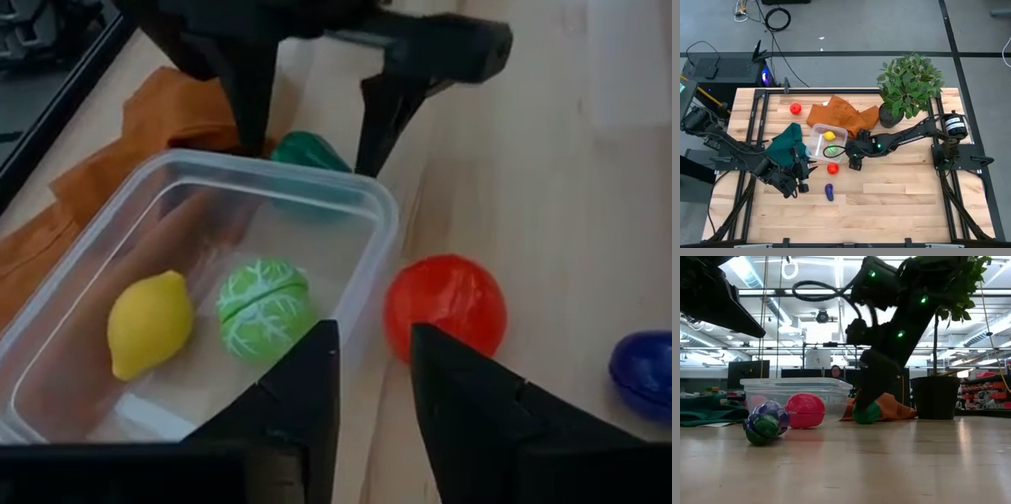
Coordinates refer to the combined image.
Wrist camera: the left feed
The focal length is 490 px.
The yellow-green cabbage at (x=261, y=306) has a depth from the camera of 23 centimetres.
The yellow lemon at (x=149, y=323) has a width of 4 centimetres.
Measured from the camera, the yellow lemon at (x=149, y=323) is 26 centimetres away.
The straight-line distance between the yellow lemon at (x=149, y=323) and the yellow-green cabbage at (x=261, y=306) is 7 centimetres.
